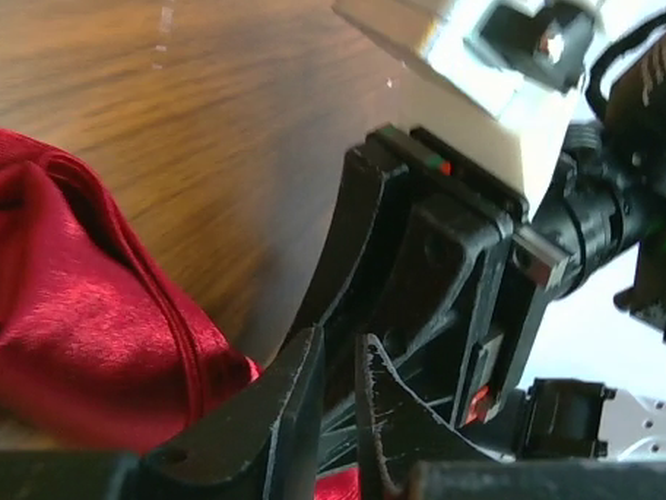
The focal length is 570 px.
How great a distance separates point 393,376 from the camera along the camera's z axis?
11.1cm

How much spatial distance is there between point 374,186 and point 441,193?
20 millimetres

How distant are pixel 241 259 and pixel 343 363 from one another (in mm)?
56

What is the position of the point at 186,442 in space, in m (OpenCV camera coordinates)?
(-0.020, 0.027, 0.080)

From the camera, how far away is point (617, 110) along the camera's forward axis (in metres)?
0.190

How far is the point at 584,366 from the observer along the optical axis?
2.592 ft

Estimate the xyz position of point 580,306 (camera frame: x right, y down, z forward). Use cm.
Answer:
(34.2, 7.8, 76.3)

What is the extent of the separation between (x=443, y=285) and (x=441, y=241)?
0.012m

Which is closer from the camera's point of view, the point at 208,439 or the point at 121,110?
the point at 208,439

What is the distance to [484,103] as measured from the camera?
5.37 inches

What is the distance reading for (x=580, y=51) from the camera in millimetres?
127

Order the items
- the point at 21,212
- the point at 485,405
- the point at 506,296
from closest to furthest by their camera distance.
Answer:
the point at 21,212, the point at 506,296, the point at 485,405

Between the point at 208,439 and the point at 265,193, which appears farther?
the point at 265,193

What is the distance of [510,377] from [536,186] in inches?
2.98

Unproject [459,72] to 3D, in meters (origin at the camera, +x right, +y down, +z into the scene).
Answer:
(0.029, -0.040, 0.128)

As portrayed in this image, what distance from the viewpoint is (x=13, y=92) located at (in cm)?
12.5

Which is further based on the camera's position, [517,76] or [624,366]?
[624,366]

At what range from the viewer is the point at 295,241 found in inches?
9.50

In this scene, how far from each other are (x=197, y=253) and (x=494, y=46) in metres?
0.111

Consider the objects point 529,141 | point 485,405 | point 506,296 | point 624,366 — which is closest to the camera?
point 529,141

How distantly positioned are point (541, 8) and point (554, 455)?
43.0 cm

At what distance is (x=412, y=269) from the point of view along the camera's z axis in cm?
16.2

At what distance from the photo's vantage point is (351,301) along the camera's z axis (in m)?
0.184
